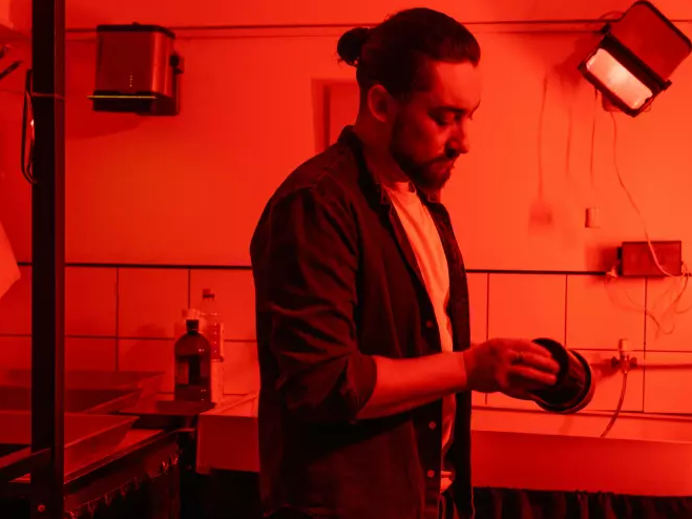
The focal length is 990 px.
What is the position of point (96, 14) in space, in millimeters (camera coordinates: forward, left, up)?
(2809, 705, 690)

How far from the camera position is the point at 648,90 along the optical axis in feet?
8.35

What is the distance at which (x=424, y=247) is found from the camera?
1.56m

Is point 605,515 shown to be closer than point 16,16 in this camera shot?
Yes

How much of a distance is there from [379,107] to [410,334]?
34 cm

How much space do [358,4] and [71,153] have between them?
906mm

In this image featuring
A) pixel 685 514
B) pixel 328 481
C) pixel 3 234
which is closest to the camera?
pixel 3 234

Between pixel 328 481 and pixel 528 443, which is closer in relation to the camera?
pixel 328 481

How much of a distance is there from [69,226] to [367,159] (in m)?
1.56

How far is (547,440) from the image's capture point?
202 centimetres

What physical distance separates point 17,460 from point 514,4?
2.06 meters

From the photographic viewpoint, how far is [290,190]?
1382mm

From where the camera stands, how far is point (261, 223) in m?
1.43

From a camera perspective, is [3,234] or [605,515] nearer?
[3,234]

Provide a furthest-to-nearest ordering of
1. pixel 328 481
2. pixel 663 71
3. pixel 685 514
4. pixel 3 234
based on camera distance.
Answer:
1. pixel 663 71
2. pixel 685 514
3. pixel 328 481
4. pixel 3 234

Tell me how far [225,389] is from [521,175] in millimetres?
979

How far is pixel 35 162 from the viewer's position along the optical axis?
1047mm

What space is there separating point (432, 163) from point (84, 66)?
65.3 inches

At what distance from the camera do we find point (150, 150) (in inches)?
110

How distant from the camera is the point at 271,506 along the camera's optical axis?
54.8 inches

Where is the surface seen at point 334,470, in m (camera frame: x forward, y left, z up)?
(1.35, 0.02, -0.29)

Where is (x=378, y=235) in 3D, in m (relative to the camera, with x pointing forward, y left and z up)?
(1.43, -0.05, 0.03)

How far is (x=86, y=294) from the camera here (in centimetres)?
279
